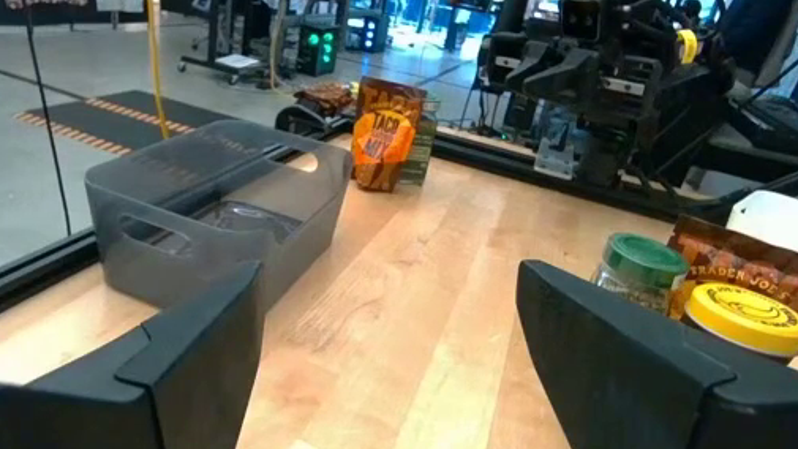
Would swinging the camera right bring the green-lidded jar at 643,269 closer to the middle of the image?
Yes.
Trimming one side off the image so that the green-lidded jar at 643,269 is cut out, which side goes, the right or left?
Right.
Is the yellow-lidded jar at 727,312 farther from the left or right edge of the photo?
Left.
